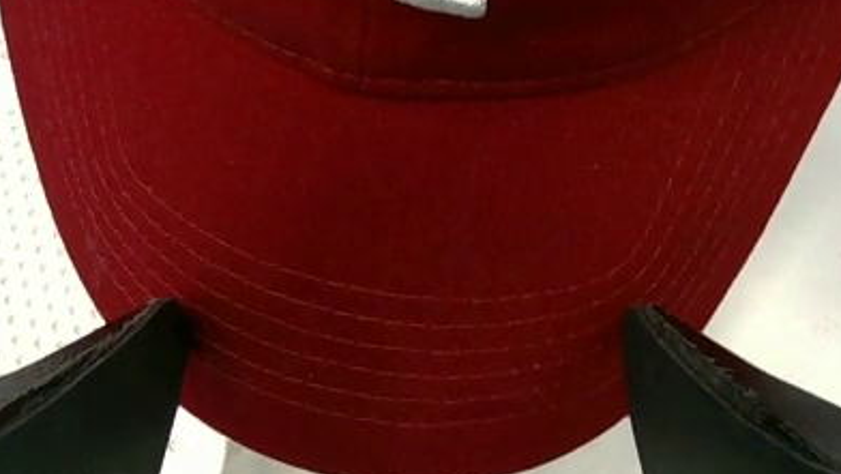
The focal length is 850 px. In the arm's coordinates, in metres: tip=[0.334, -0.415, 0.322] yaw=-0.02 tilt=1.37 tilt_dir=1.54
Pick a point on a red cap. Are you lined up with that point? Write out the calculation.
Red cap: at (436, 20)
Where the gripper would land, going straight down: (407, 318)
Gap right in the picture ~ 0.003 m
Gap up in the picture ~ 0.020 m
Picture right, in the arm's axes = (cos(yaw), sin(yaw)) = (cos(-0.02), sin(-0.02)) = (1.000, -0.020)
Picture up, in the arm's axes = (-sin(yaw), cos(yaw)) = (0.020, 1.000)
Move = gap right * picture right + gap up * picture up = 0.003 * (1.000, -0.020) + 0.020 * (0.020, 1.000) = (0.003, 0.020) m
New position = tip + move = (0.334, -0.415) + (0.003, 0.020) = (0.337, -0.395) m
Length of the move = sqrt(0.003**2 + 0.020**2) = 0.02022 m
Lined up (within 0.02 m)? 0.02022 >= 0.02, so no
